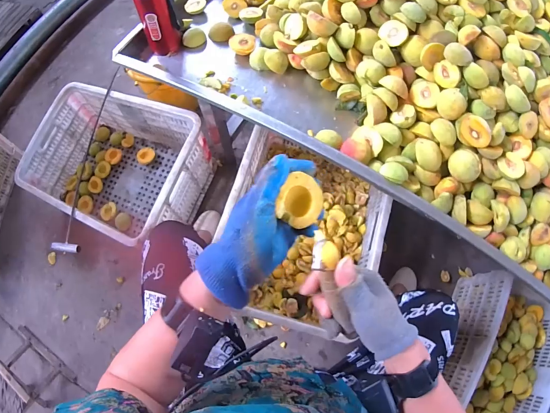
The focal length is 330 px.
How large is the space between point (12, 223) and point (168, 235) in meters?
0.91

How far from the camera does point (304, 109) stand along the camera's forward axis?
2.092 ft

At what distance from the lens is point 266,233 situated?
1.006 ft

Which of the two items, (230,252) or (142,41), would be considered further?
(142,41)

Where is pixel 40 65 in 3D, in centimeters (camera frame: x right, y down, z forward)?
(-105.2, -65.7, 107.8)

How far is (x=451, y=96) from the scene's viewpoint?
0.50 metres

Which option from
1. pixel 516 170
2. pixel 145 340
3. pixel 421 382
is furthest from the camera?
pixel 516 170

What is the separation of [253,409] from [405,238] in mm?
826

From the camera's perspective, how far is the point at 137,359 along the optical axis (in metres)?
0.31

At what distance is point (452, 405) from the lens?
0.924 ft

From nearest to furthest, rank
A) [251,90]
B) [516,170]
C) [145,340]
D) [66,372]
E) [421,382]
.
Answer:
[421,382]
[145,340]
[516,170]
[251,90]
[66,372]

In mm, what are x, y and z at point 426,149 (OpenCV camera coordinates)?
(270, -106, 532)

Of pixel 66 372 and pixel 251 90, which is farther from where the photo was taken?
pixel 66 372

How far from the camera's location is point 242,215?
30.2 cm

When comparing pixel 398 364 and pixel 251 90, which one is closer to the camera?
pixel 398 364

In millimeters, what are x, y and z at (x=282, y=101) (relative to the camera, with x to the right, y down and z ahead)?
(14, -216, 644)

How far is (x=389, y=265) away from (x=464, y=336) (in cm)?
31.9

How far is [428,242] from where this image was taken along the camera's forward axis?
36.91 inches

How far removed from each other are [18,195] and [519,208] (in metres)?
1.49

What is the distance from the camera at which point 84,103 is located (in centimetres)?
86.7

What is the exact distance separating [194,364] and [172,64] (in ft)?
2.12

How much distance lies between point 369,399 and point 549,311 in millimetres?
903

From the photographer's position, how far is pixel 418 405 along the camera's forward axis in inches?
11.46
